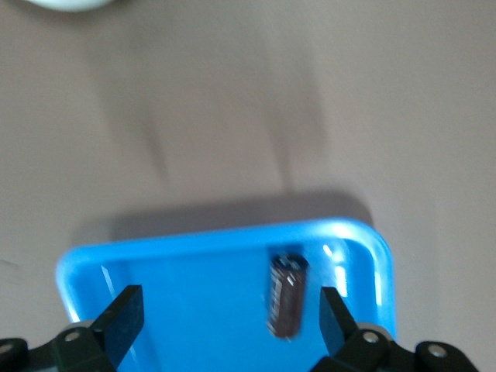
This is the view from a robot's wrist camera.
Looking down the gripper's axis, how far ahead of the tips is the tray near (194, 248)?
2.2 in.
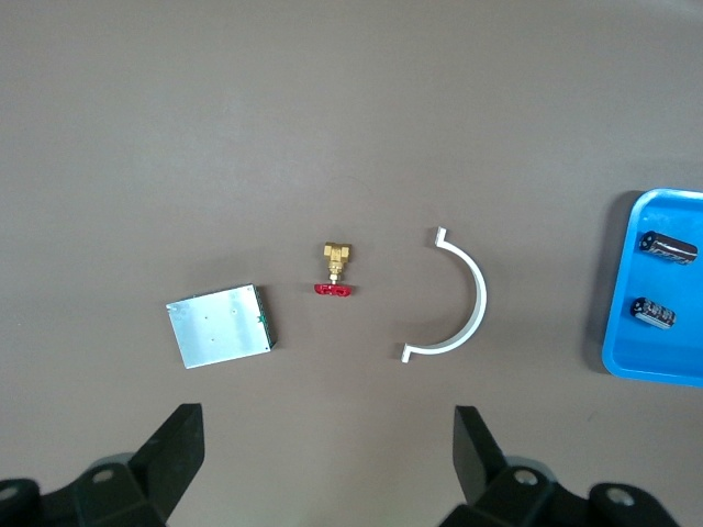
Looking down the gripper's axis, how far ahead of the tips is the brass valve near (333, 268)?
17.0 in.
